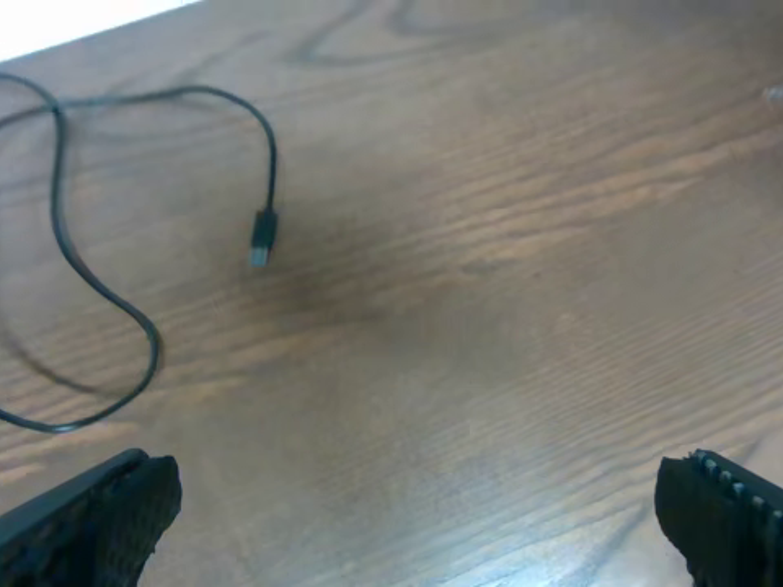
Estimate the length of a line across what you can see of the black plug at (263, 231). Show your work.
Real size ≈ 4.6 cm
Opposite edges: (258, 267), (268, 207)
Size in the image = √((268 − 258)² + (267 − 207)²) = 61 px
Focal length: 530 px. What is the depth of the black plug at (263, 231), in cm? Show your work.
Distance from the camera = focal length × real size / size in the image = 530 × 4.6 / 61 = 40.0 cm
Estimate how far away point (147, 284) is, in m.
0.38
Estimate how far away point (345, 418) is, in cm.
34.6
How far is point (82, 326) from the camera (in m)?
0.36
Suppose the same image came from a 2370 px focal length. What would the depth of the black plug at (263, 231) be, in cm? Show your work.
Distance from the camera = focal length × real size / size in the image = 2370 × 4.6 / 61 = 178.7 cm
